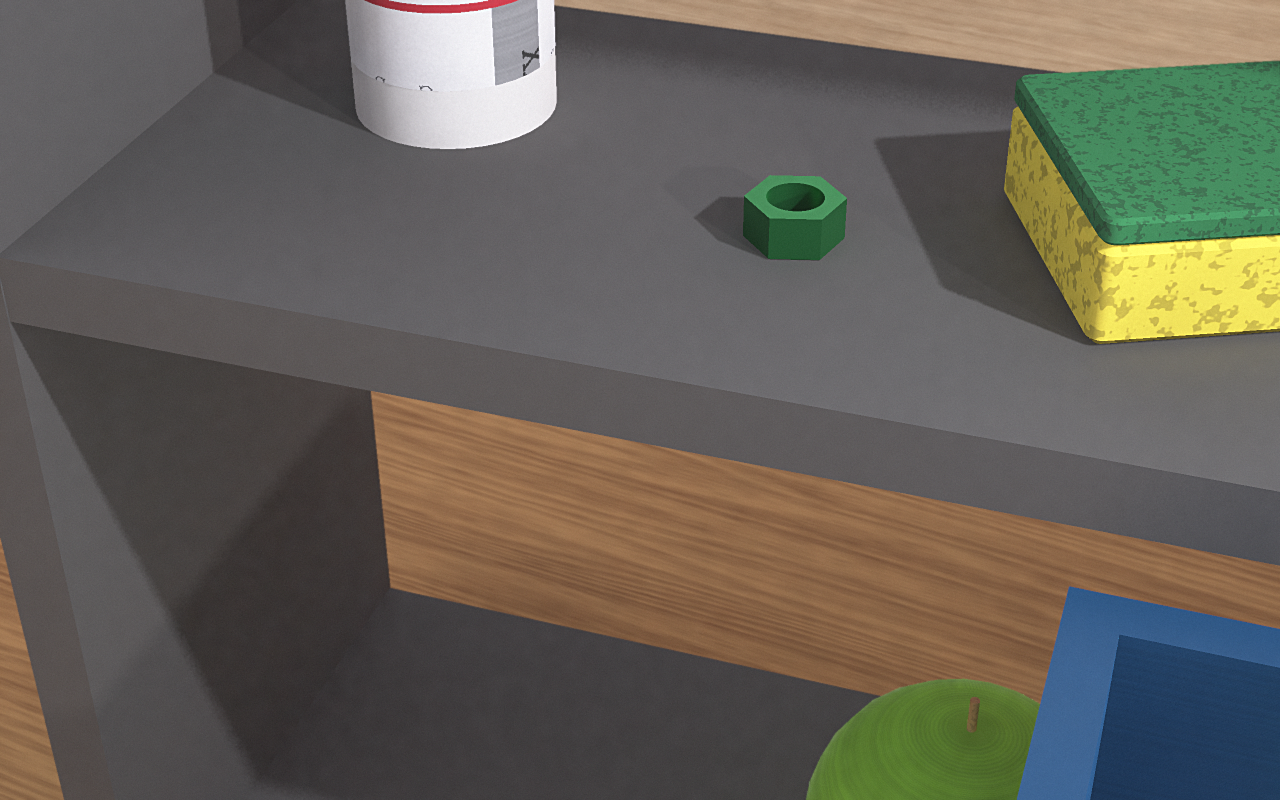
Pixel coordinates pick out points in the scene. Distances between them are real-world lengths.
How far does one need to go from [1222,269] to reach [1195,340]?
0.056ft

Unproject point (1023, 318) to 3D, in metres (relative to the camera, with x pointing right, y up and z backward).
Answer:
(0.079, 0.017, -0.403)

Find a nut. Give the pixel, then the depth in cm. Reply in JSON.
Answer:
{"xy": [794, 217], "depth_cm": 41.7}

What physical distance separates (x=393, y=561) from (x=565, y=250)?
0.31m

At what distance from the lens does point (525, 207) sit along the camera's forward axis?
44.3 centimetres

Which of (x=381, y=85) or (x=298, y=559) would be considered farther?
(x=298, y=559)

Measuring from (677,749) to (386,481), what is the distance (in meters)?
0.20

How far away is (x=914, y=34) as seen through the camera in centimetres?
298.0

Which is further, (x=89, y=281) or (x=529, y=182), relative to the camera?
(x=529, y=182)

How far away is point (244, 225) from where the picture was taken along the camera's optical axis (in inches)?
17.18

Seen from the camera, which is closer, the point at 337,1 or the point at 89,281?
the point at 89,281

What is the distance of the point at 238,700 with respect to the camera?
58.1 centimetres

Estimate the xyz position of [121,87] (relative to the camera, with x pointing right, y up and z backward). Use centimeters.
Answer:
(-12.1, 7.3, -46.1)

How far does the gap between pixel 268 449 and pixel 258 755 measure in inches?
3.92

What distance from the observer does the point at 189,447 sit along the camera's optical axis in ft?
1.72

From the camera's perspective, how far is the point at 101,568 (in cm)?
49.2

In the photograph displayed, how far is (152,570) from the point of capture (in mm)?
517

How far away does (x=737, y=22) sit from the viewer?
302.0cm
